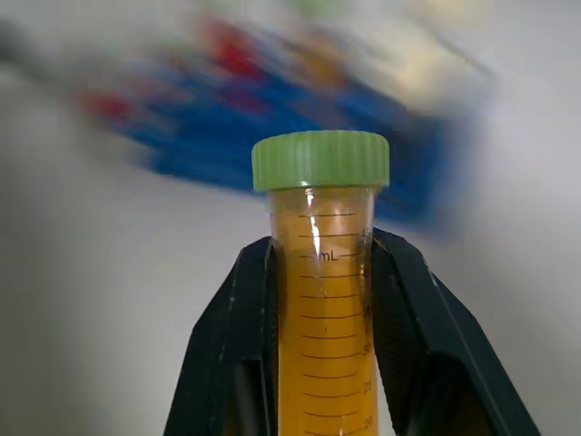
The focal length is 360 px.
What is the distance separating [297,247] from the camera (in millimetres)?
88

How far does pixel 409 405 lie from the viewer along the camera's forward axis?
0.07 metres

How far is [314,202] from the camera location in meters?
0.09

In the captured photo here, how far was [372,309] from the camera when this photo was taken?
8.9cm

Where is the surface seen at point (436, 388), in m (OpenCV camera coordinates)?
(0.026, 0.029, 0.061)

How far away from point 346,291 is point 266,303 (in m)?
0.02

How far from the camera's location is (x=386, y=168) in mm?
91

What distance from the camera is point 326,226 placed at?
3.34 inches

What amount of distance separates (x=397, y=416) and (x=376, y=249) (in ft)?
0.12

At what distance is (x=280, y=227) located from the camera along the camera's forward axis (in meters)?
0.09

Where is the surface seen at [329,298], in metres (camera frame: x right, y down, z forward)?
(0.010, 0.019, 0.085)

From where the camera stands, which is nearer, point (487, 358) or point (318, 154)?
point (487, 358)

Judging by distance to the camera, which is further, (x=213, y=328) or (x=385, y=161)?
(x=385, y=161)

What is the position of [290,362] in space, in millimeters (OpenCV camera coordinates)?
(1, 37, 91)

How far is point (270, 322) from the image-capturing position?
0.228ft

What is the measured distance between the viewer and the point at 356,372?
0.09 meters

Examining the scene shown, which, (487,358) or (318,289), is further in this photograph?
(318,289)

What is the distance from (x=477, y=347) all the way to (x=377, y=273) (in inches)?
1.16

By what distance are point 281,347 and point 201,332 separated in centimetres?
3.4

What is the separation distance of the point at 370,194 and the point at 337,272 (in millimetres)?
21

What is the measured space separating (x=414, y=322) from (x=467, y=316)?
1.0 cm
